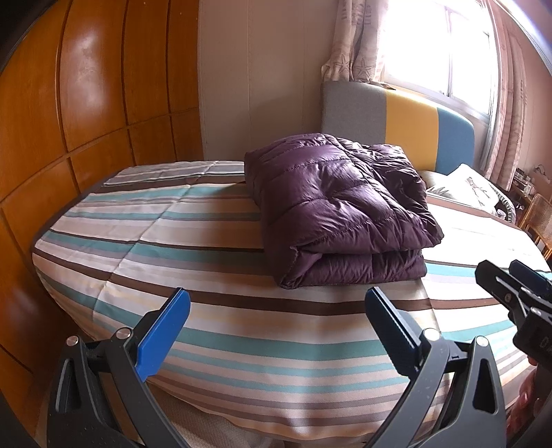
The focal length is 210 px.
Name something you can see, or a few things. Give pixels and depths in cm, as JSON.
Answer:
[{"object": "striped bed", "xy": [193, 237], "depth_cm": 32.9}]

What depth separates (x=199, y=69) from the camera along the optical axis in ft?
4.15

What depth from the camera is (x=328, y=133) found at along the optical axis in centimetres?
109.1

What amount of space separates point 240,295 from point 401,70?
68.84 inches

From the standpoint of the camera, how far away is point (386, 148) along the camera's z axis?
348 mm

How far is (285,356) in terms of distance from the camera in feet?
0.59

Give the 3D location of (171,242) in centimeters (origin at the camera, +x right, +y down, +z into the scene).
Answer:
(-16.6, 2.2, 31.9)

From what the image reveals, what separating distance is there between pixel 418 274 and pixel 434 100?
5.366 feet

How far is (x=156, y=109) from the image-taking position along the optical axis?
102.6 cm

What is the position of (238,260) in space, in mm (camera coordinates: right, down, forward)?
(-48, 44, 287)

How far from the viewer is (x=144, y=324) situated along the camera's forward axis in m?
0.07

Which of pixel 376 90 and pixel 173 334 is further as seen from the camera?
pixel 376 90

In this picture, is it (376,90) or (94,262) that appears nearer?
(94,262)

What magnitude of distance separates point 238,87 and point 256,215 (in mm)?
1423

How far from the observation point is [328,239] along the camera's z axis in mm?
222

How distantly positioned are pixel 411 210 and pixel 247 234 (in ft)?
0.82

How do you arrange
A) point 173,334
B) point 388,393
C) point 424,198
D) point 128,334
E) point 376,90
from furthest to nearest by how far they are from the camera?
point 376,90 → point 424,198 → point 388,393 → point 173,334 → point 128,334

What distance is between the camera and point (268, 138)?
4.943 feet
